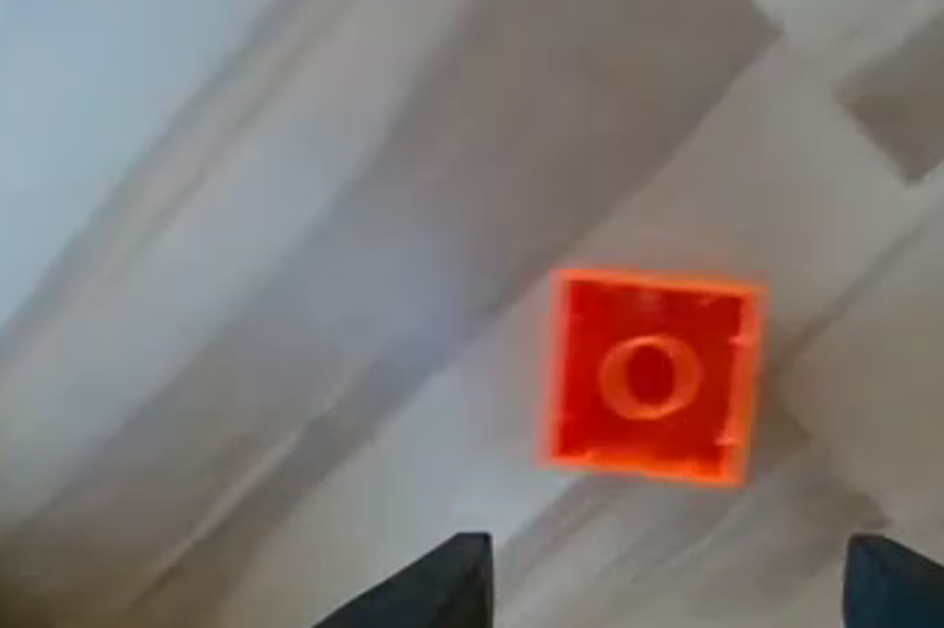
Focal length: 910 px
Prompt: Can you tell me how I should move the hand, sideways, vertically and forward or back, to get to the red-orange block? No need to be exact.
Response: Left 0.00 m, up 0.02 m, forward 0.05 m.

